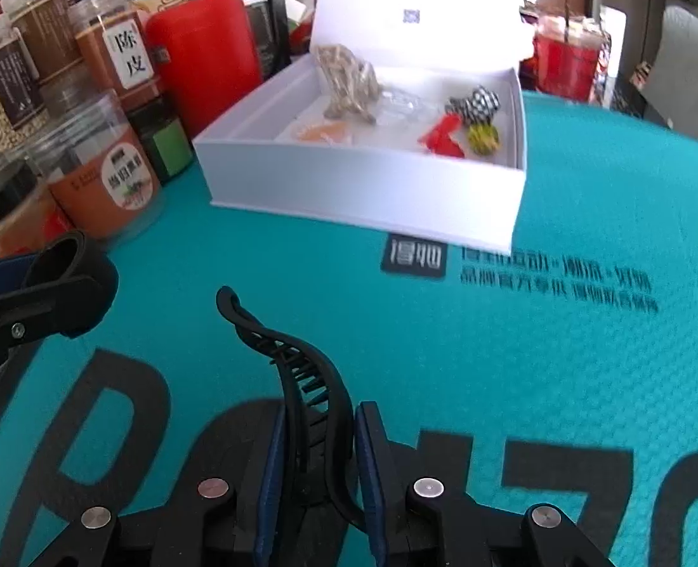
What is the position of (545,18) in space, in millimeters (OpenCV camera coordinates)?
(238, -316, 342)

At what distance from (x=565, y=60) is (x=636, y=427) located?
1.336ft

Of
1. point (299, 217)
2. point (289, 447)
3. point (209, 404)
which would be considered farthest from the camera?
point (299, 217)

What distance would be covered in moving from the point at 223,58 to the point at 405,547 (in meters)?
0.377

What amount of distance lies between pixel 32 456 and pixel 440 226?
285mm

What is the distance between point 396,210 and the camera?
0.238m

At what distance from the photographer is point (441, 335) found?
0.193m

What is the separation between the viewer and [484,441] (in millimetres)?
154

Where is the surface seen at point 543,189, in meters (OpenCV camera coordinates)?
(0.151, -0.074, 0.270)

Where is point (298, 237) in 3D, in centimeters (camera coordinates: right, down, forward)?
(-3.3, -3.0, 25.3)

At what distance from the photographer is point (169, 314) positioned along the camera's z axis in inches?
8.59

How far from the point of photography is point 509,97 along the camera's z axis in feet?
1.116

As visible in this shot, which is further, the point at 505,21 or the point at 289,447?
the point at 505,21

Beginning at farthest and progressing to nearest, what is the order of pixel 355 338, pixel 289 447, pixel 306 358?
pixel 355 338 → pixel 306 358 → pixel 289 447

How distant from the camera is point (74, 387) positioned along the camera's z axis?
0.186 m

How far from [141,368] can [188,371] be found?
0.032m

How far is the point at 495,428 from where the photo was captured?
0.517ft

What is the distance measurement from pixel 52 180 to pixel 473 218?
0.285 m

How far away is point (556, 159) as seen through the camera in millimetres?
299

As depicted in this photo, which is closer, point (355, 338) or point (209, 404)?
point (209, 404)

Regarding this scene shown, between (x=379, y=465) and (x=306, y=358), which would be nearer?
(x=379, y=465)

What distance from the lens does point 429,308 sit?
8.08 inches

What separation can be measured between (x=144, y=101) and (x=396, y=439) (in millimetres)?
322
